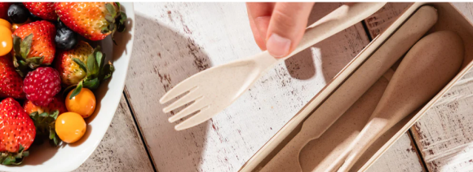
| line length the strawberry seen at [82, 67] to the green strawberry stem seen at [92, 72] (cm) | 0.6 |
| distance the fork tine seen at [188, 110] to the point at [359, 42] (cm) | 13.2 |
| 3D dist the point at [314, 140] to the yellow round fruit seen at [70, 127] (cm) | 14.9 |
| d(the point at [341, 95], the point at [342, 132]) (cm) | 2.3 |
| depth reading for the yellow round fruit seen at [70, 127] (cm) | 31.1 |
